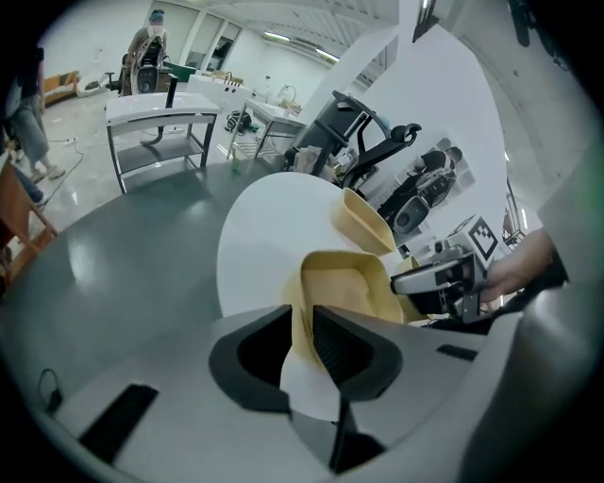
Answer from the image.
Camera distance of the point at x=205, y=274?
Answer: About 62.0 centimetres
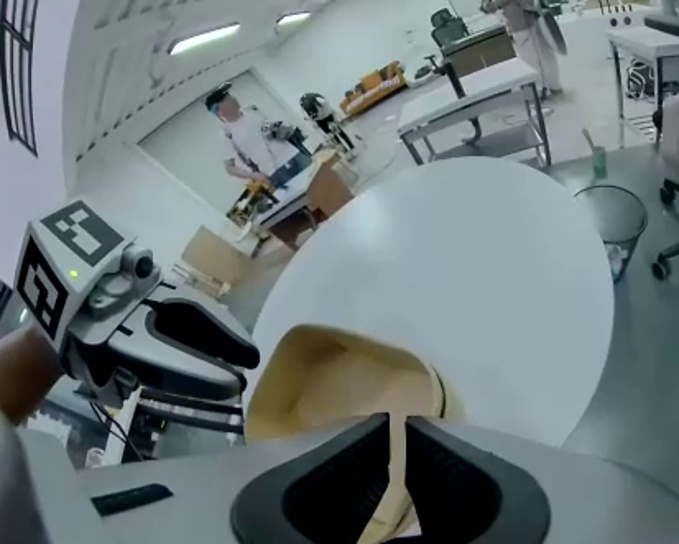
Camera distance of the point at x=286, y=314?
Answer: About 40.5 centimetres
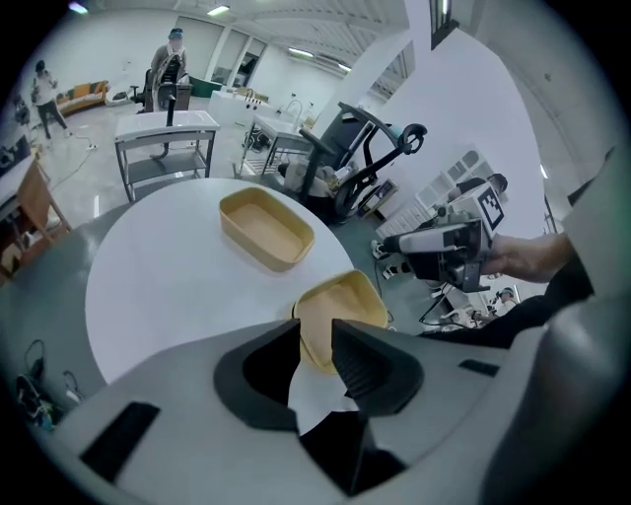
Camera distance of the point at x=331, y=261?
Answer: About 33.3 centimetres
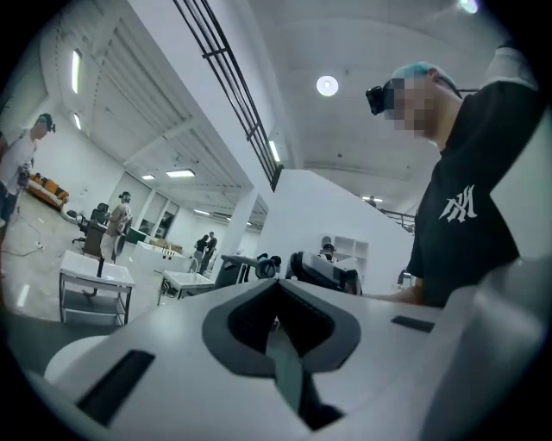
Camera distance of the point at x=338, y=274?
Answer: About 18.0 centimetres
